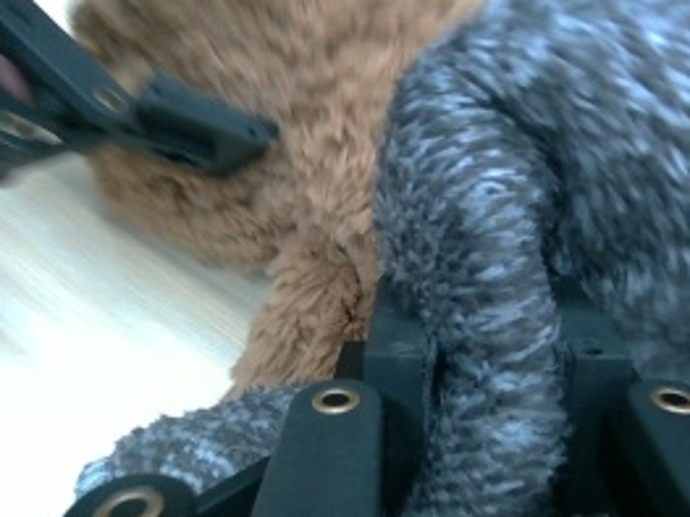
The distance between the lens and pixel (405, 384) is 0.08 metres.
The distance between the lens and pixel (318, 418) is 0.07 metres.
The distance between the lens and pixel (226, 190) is 0.19 metres.
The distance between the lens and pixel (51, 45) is 0.14 metres.
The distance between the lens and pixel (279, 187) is 0.18 metres.
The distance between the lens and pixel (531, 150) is 0.08 metres.
